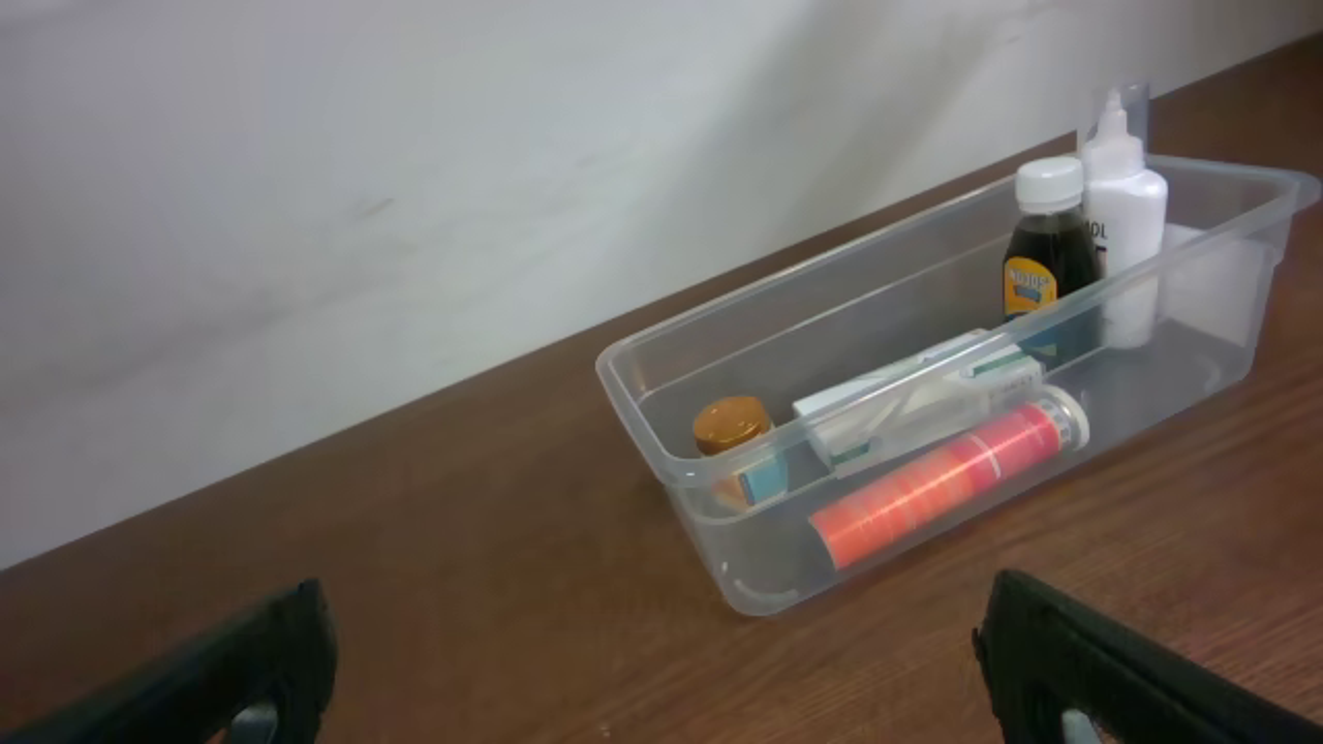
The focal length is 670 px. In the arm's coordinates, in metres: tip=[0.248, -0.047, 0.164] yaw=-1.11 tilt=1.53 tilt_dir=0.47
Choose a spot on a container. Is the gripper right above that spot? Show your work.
Container: pixel (889, 296)
Going straight down, the gripper lands: below the picture
Gap right in the picture ≈ 0.108 m
Gap up in the picture ≈ 0.299 m
Picture right, in the arm's axes = (cos(yaw), sin(yaw)) = (cos(-1.11), sin(-1.11)) = (0.445, -0.896)
Picture up, in the arm's axes = (-sin(yaw), cos(yaw)) = (0.896, 0.445)
Move = gap right × picture right + gap up × picture up = 0.108 × (0.445, -0.896) + 0.299 × (0.896, 0.445) = (0.316, 0.036) m
Target = tip + move = (0.248, -0.047) + (0.316, 0.036) = (0.564, -0.011) m
Distance to move = √(0.316² + 0.036²) = 0.318 m
Lined up (within 0.02 m)? 0.318 ≥ 0.02, so no
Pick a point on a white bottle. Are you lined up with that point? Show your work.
White bottle: pixel (1123, 189)
Going straight down, the gripper lands: below the picture
Gap right in the picture ≈ 0.227 m
Gap up in the picture ≈ 0.278 m
Picture right, in the arm's axes = (cos(yaw), sin(yaw)) = (cos(-1.11), sin(-1.11)) = (0.445, -0.896)
Picture up, in the arm's axes = (-sin(yaw), cos(yaw)) = (0.896, 0.445)
Move = gap right × picture right + gap up × picture up = 0.227 × (0.445, -0.896) + 0.278 × (0.896, 0.445) = (0.350, -0.080) m
Target = tip + move = (0.248, -0.047) + (0.350, -0.080) = (0.598, -0.127) m
Distance to move = √(0.350² + (-0.080)²) = 0.359 m
Lined up (within 0.02 m)? 0.359 ≥ 0.02, so no
